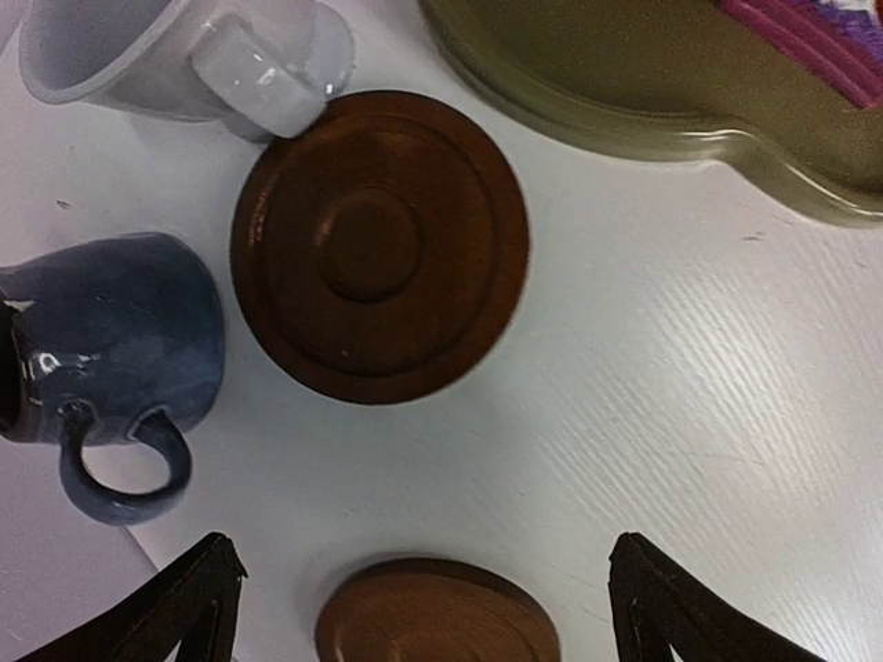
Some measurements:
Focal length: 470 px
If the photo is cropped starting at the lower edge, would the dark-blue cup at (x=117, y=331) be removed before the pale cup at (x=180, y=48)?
yes

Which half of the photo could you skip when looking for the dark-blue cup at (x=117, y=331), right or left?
right

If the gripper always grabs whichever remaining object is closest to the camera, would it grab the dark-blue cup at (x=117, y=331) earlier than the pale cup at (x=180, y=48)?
no

